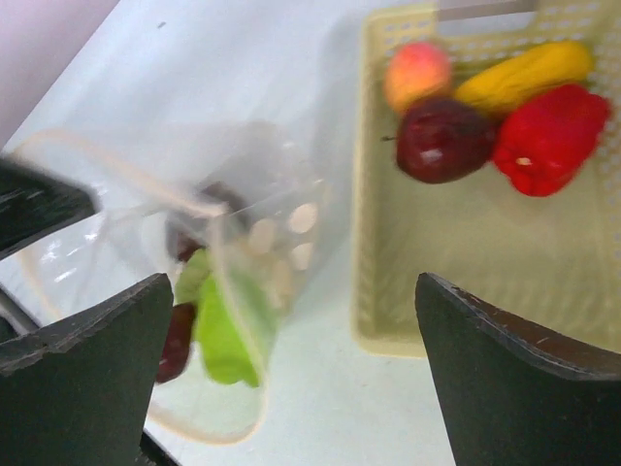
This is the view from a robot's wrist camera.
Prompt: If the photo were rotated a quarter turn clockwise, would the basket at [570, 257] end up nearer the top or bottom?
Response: bottom

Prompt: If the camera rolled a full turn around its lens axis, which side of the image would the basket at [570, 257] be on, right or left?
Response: right

